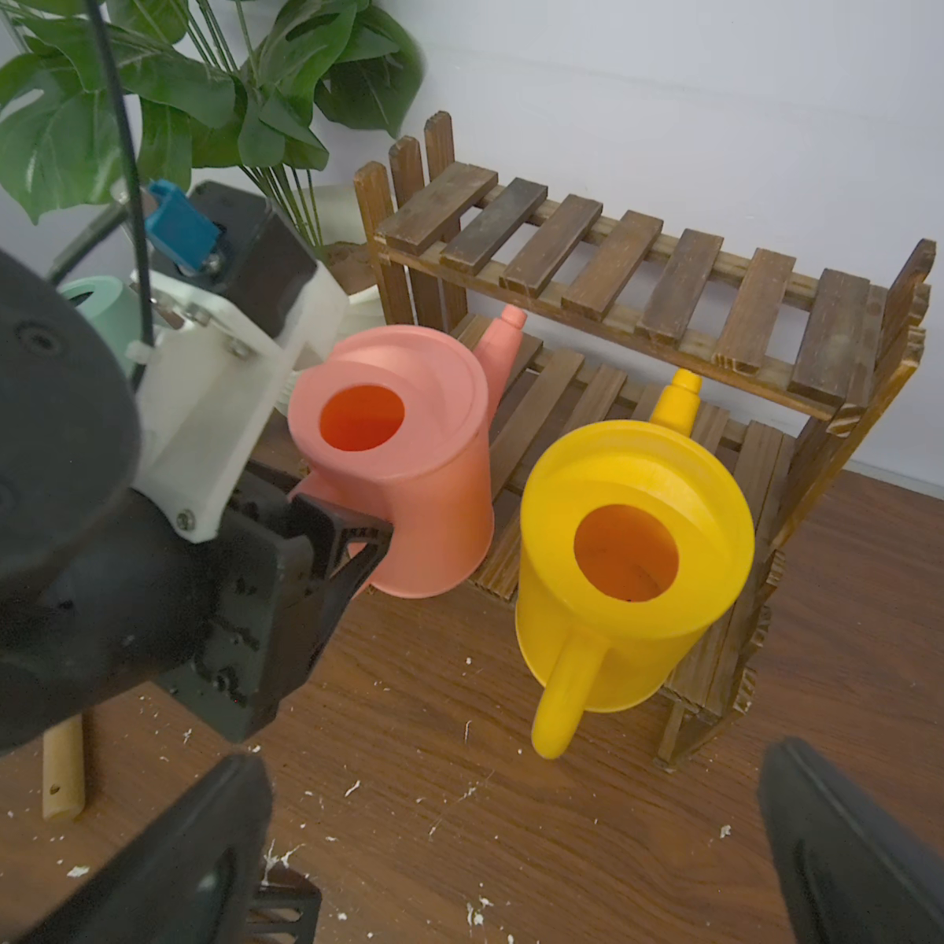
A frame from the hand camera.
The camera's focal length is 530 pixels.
1. If a laser pointer held at the pink spout located at (495, 352) put its dot on the yellow can located at (637, 532), in which direction across the image was it shining, right or left?
right
2. Which side of the photo, bottom or top, should a crop start from so that the yellow can located at (637, 532) disappears before the pink spout located at (495, 352)?
bottom
3. Scanning the photo from the right edge inward, does the pink spout located at (495, 352) show up earlier than the yellow can located at (637, 532)?
no
